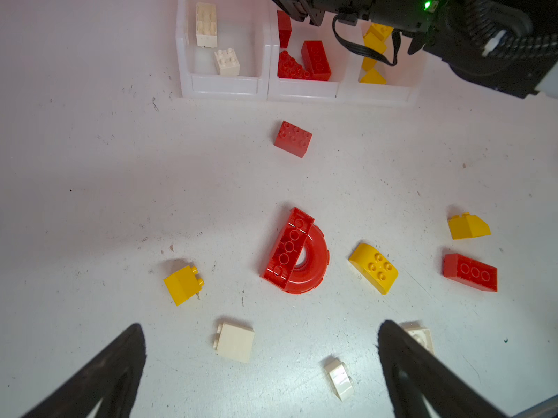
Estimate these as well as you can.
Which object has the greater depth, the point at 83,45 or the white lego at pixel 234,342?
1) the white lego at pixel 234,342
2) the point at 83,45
2)
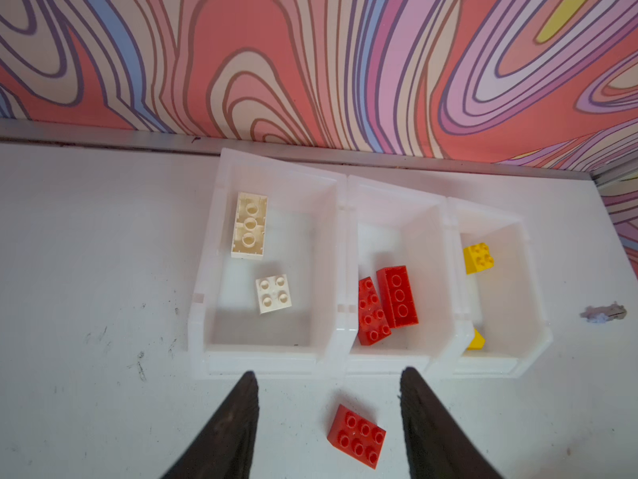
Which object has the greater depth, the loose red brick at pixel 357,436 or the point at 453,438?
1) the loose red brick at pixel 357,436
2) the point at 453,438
1)
